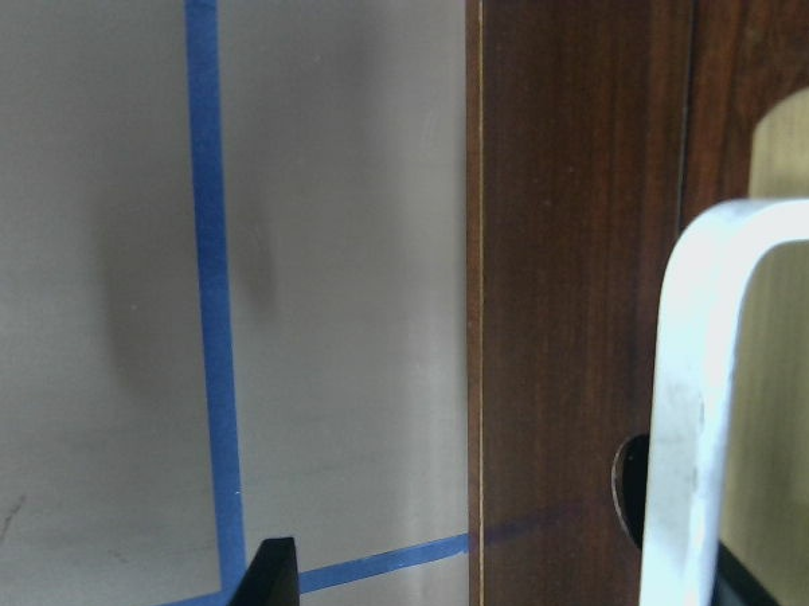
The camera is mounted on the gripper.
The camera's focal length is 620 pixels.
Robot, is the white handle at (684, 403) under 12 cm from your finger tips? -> Yes.
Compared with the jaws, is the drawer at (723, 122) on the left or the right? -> Right.
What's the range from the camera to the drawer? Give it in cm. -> 14.7 cm.
